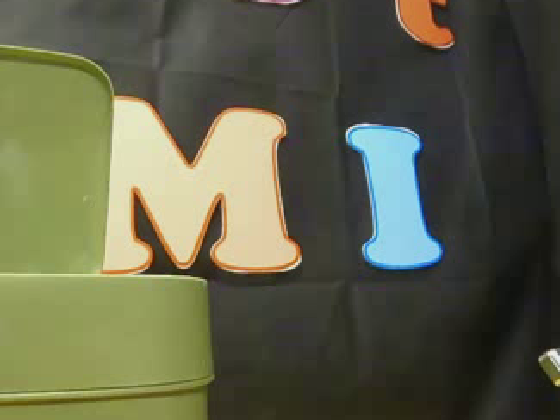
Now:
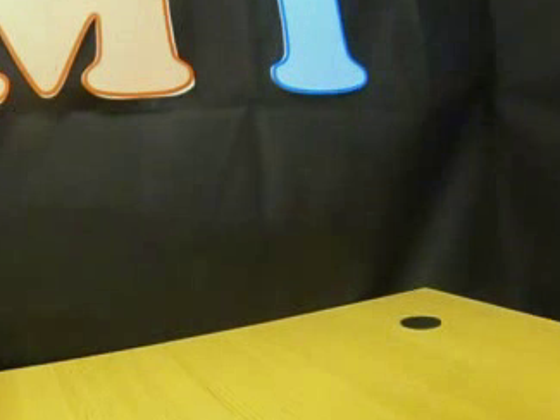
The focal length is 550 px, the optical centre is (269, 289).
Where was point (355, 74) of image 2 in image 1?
[432, 249]
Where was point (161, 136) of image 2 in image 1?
[274, 307]
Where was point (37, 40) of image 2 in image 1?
[173, 214]
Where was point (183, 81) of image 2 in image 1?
[292, 259]
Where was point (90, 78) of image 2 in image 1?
[217, 253]
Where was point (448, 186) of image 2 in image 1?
[512, 340]
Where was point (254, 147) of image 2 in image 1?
[349, 316]
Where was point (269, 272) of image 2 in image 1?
[357, 418]
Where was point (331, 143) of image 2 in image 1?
[413, 312]
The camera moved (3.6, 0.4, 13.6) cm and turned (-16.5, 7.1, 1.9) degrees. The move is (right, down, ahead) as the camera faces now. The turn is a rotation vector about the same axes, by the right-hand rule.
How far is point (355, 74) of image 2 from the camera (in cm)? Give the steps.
In image 1: (432, 249)
Lens distortion: too large to triangulate
Depth by eye ≈ 76.1 cm
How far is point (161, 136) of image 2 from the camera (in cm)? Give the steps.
In image 1: (274, 307)
Lens distortion: too large to triangulate
Depth by eye ≈ 63.9 cm
